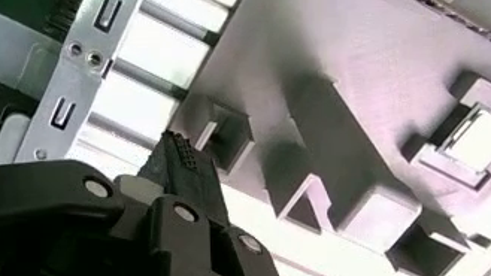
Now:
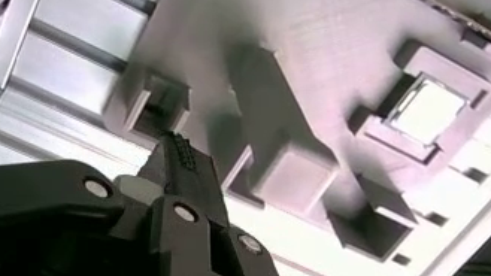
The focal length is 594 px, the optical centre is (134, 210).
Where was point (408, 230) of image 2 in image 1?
[460, 255]
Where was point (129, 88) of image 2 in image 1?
[191, 117]
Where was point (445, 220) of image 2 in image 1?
[490, 241]
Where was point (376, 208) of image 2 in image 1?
[430, 233]
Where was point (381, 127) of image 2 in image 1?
[435, 155]
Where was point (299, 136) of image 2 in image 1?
[383, 177]
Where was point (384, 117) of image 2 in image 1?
[438, 145]
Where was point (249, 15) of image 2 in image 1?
[311, 47]
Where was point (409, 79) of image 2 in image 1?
[465, 109]
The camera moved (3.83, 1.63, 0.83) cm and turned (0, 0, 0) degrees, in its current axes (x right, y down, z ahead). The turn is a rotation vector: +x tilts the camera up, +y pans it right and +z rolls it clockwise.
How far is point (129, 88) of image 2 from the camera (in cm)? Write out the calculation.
In image 1: (191, 117)
Lens distortion: small
Corrected for the turn = (191, 117) rotated by (0, 0, 0) degrees = (191, 117)
Disparity in x = 191 - 129 = 62 px
Pixels from centre = 191 - 134 = 57 px
Depth = (focal length · move right - pixels from centre · move ahead) / disparity = (594 · 3.83 - 57 · 0.83) / 62 = (2275.02 - 47.31) / 62 = 2227.71 / 62 = 35.9 cm
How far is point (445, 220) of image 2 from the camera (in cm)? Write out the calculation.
In image 1: (490, 241)
Lens distortion: too large to triangulate
Depth ≈ 42.2 cm
